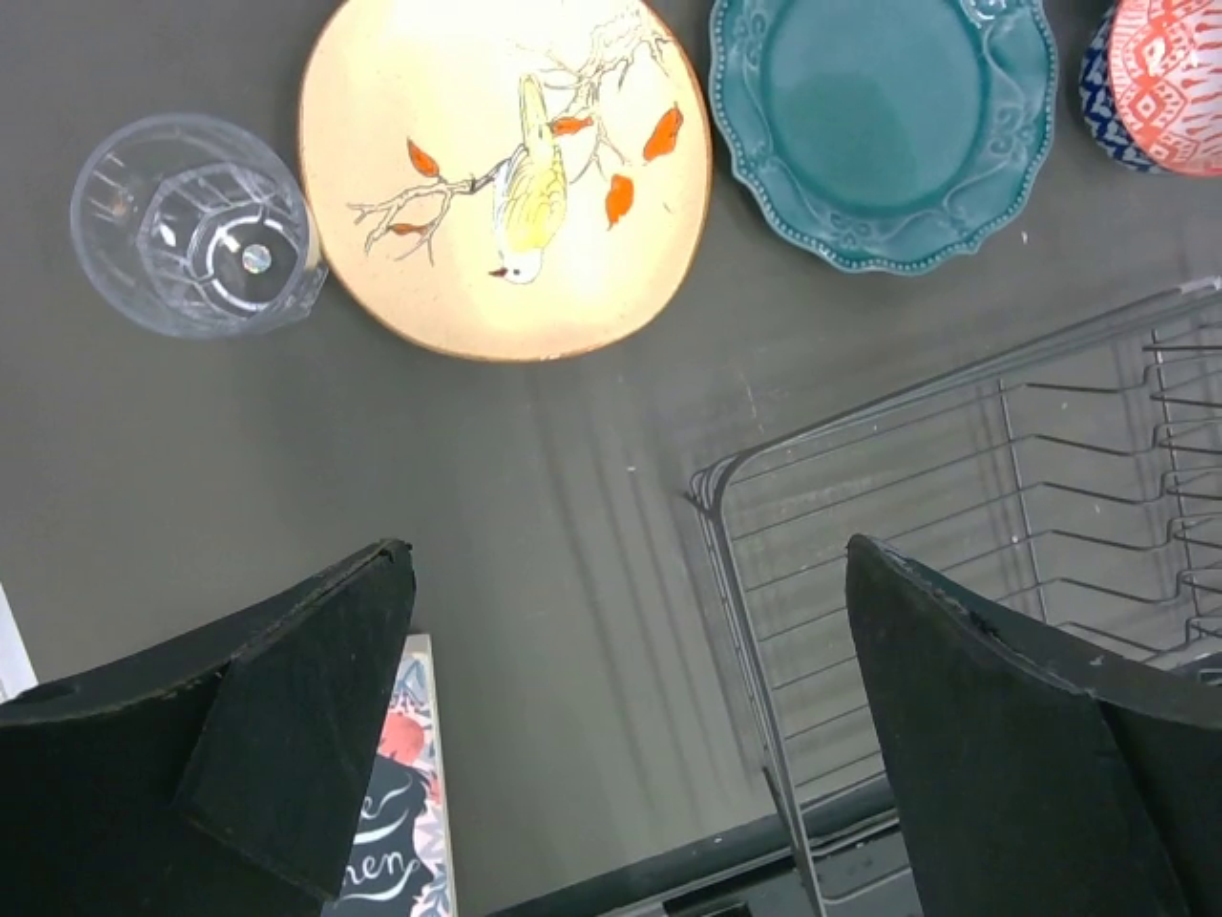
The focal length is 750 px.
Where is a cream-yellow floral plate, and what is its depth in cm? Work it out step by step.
Location: (506, 161)
Endpoints: (304, 180), (709, 180)
Apparent size = 709 − 304 = 405 px
Real size ≈ 19.9 cm
Distance = focal length × real size ÷ apparent size = 750 × 19.9 ÷ 405 = 36.9 cm
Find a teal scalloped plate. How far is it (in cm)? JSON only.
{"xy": [884, 125], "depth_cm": 41.5}
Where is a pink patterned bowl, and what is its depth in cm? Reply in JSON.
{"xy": [1165, 56], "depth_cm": 39.9}
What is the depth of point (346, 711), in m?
0.116
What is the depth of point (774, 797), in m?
0.442
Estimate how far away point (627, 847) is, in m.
0.433
